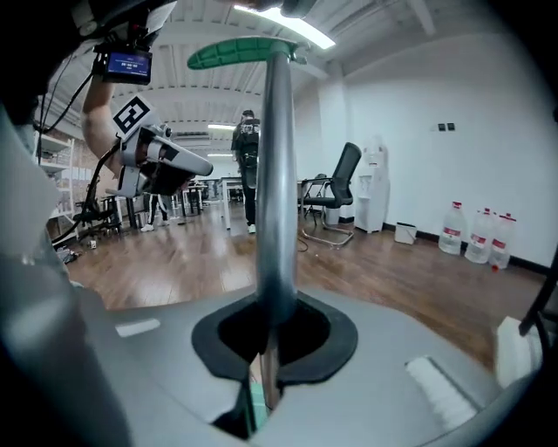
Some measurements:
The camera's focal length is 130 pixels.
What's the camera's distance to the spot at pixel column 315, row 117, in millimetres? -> Estimated at 2181 mm.
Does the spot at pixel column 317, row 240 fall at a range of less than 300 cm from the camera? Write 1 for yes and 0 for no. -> 1
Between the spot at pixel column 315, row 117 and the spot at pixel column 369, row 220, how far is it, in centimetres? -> Just about 220.0 cm.
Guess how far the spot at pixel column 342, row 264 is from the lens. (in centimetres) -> Close to 87.4 cm.
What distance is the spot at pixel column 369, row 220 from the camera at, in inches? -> 57.2 in from the camera.
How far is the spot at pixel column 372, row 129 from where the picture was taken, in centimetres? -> It's about 140.7 cm away.
